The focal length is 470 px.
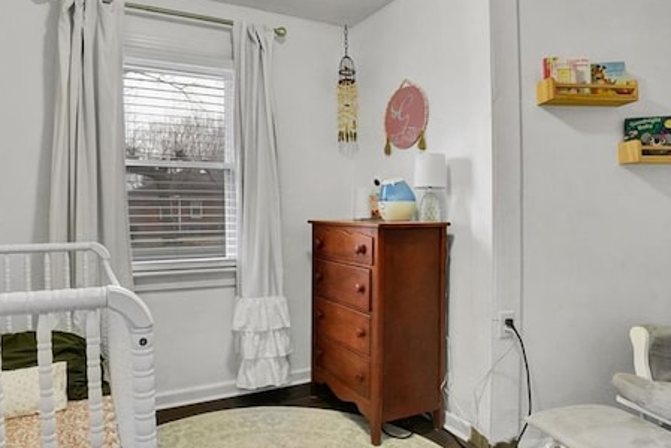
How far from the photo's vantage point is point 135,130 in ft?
8.31

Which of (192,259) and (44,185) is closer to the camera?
(44,185)

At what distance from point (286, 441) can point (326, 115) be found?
196cm

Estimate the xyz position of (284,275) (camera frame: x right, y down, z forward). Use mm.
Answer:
(-329, 327, 2944)

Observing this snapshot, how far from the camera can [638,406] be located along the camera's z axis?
6.58ft

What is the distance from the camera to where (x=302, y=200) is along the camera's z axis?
3004 mm

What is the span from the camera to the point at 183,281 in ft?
8.58

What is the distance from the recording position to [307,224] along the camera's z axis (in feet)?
9.88

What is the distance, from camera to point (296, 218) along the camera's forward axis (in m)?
2.98

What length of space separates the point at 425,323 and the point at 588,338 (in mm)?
780

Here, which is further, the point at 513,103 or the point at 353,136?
the point at 353,136

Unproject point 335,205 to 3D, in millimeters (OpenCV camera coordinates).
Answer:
(-10, -124, 3135)

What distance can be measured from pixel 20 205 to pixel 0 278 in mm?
369

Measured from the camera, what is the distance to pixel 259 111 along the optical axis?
268 cm

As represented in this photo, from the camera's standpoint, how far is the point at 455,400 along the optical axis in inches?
95.6

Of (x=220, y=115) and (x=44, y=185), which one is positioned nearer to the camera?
(x=44, y=185)

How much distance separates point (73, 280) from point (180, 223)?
671mm

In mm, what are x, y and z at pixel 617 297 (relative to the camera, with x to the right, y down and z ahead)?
(1363, 362, 2430)

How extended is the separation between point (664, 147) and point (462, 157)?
91 centimetres

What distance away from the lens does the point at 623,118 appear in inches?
95.1

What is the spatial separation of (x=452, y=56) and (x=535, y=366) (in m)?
1.57
